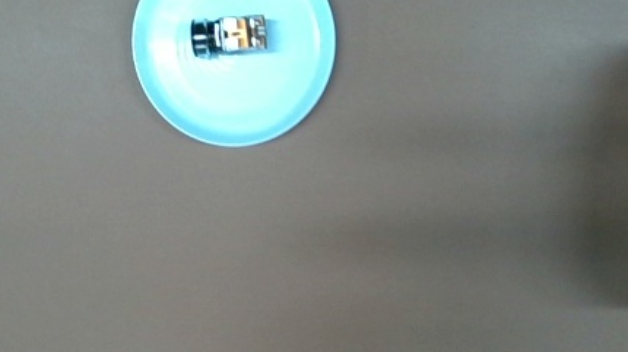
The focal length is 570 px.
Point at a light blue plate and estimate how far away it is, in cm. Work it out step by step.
Location: (235, 98)
Opposite edges: (132, 40), (335, 40)
Apparent size = 335 - 132 = 203 px
Physical size ≈ 18.7 cm
Depth = focal length × physical size / apparent size = 570 × 18.7 / 203 = 52.5 cm
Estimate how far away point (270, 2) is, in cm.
51.7
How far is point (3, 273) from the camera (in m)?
0.598
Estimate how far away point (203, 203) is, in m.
0.569
